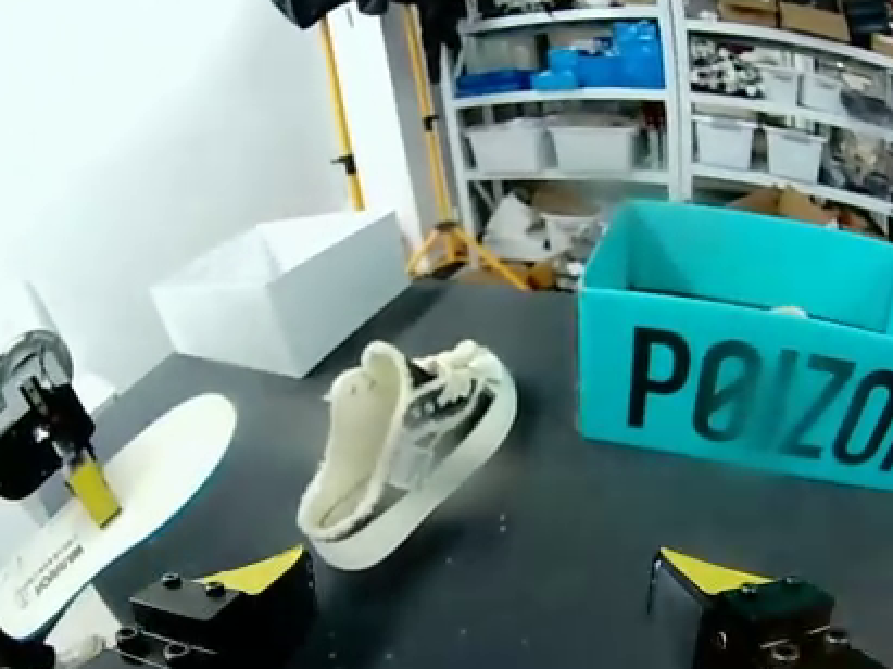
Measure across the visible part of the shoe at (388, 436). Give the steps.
Real size ≈ 13.7 cm
Endpoints: (335, 381), (447, 496)
Apparent size = √((447 - 335)² + (496 - 381)²) = 161 px
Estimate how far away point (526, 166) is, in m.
2.154
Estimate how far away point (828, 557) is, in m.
0.274
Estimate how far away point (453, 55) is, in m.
1.919
